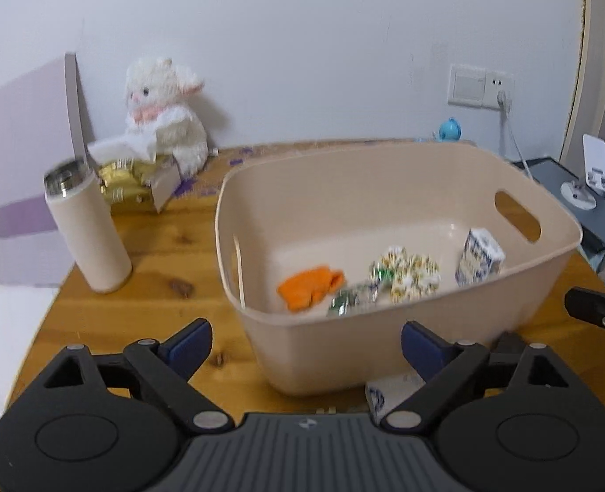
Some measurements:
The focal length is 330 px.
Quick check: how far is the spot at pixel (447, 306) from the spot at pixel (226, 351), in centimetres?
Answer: 19.7 cm.
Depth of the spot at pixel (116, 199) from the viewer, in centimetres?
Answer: 46.0 cm.
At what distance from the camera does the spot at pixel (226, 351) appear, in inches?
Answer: 11.2 in.
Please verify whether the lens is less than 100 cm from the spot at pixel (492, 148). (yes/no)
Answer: Yes.
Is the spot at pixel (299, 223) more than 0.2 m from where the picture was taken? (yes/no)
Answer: Yes.
